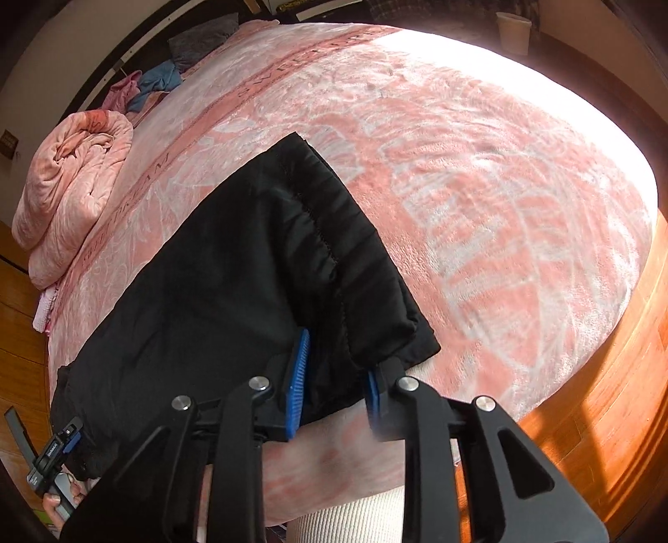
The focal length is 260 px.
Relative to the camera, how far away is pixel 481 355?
4.28 inches

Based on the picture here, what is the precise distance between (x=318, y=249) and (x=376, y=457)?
118 mm

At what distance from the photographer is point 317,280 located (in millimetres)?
137

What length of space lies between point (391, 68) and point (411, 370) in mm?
346

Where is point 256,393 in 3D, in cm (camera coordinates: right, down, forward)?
(-2.5, 3.8, 7.3)

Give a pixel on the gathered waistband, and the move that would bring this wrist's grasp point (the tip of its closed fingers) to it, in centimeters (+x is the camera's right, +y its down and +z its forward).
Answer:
(334, 250), offset (-0.2, -4.9, 1.1)

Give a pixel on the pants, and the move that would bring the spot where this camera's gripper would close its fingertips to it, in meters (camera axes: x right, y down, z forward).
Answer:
[234,267], offset (-0.070, -0.041, 0.036)

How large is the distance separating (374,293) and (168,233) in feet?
0.908

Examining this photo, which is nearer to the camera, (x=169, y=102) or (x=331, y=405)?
(x=331, y=405)

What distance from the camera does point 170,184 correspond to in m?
0.314

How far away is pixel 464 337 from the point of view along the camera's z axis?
0.379 ft

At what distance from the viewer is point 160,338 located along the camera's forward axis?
17.4cm

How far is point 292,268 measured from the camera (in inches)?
5.80

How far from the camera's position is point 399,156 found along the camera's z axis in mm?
184

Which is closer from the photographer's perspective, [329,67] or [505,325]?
[505,325]

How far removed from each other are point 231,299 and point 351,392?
9.8cm

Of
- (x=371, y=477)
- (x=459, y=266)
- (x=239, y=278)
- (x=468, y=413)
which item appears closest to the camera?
(x=468, y=413)

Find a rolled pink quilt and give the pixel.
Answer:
(70,200)

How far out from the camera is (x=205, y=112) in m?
0.396

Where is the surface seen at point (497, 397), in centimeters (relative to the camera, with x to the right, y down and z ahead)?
(8.1, 6.1, 9.8)
